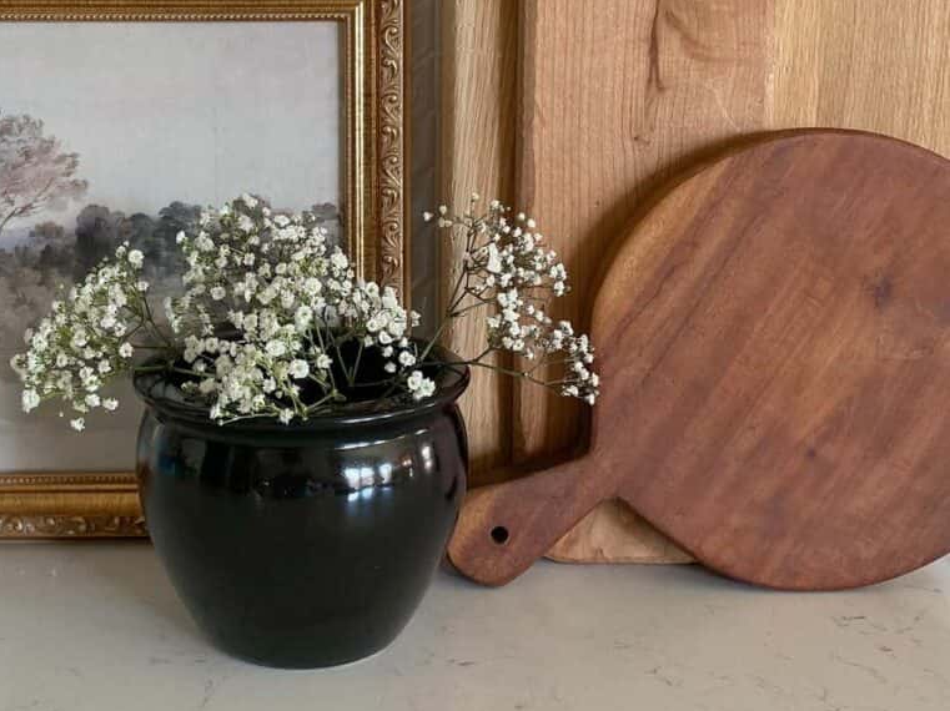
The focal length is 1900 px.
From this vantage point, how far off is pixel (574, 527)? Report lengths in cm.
The camera is 87.2 cm from pixel (574, 527).
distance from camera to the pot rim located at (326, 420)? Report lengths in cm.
Estimated at 77.1 cm.
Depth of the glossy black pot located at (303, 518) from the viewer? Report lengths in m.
Close to 0.773 m.
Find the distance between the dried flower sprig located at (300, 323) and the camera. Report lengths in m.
It's roughly 0.780 m from the lens.
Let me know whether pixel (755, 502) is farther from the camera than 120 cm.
no
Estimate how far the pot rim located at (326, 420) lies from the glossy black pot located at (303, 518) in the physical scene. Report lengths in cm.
Approximately 4.1 cm.
